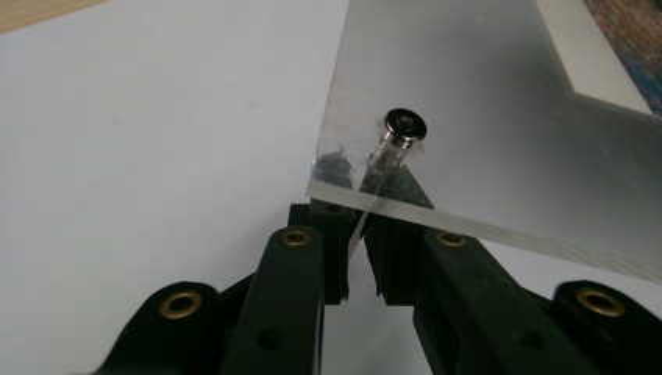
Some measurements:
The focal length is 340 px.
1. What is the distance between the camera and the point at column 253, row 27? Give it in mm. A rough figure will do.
around 211 mm
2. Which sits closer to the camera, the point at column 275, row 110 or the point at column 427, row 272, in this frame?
the point at column 427, row 272
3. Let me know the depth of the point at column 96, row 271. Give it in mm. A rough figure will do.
around 119 mm
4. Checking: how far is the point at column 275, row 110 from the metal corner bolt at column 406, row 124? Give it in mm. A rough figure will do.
around 98 mm
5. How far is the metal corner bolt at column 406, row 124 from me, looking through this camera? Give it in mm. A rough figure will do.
around 86 mm
